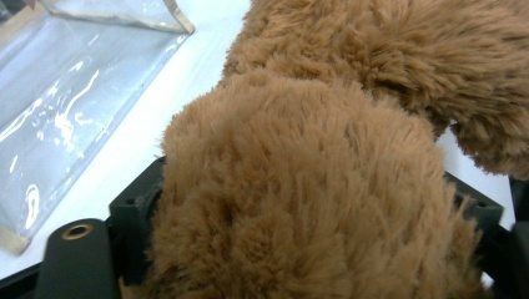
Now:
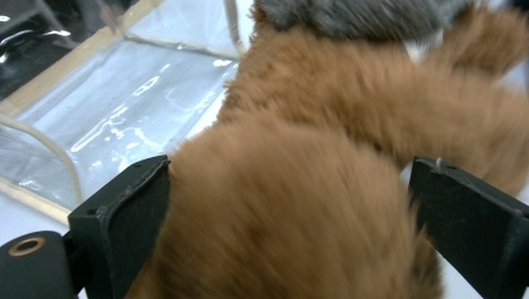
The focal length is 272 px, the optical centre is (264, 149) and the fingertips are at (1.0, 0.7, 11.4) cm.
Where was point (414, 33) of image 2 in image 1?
out of view
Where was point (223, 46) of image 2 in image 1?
[160, 17]
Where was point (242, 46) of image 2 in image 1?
[182, 15]
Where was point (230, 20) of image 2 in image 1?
out of view
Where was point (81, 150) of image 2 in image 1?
[3, 143]
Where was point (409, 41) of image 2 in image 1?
out of view
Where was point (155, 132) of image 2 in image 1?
[86, 122]
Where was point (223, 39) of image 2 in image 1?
[159, 8]
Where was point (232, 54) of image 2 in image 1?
[172, 25]
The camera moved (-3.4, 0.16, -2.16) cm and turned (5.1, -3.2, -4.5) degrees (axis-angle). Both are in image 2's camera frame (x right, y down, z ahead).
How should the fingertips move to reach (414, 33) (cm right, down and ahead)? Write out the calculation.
Same point in image 1: out of view, so can't triangulate
Depth by eye ≈ 12.2 cm
Right of the camera = (x − centre x) × depth / focal length = (414 − 264) × 12.2 / 272 = 6.7 cm
Down from the camera = (y − centre y) × depth / focal length = (33 − 149) × 12.2 / 272 = -5.2 cm
From the fingertips = (right, down, depth) − fingertips = (6.7, -5.2, 12.2) − (1.0, 0.7, 11.4) = (5.7, -5.9, 0.8) cm
Between the fingers? no
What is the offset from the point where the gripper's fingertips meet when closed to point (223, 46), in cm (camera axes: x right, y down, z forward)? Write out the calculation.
Same point in image 1: (160, 17)
Lens distortion: small
Corrected for the turn = (160, 17) rotated by (-5.1, 3.2, 4.5) degrees = (190, 41)
Parallax in x = 190 − 223 = -33 px
Pixels from centre = 190 − 264 = -74 px
Depth = (focal length × move right − pixels from centre × move ahead) / parallax = (272 × (-3.4) − (-74) × (-2.16)) / (-33) = (-924.8 − 159.84) / (-33) = -1084.64 / (-33) = 32.9 cm
Right of the camera = (x − centre x) × depth / focal length = (223 − 264) × 32.9 / 272 = -5.0 cm
Down from the camera = (y − centre y) × depth / focal length = (46 − 149) × 32.9 / 272 = -12.5 cm
From the fingertips = (right, down, depth) − fingertips = (-5.0, -12.5, 32.9) − (1.0, 0.7, 11.4) = (-6.0, -13.2, 21.5) cm
Between the fingers? no
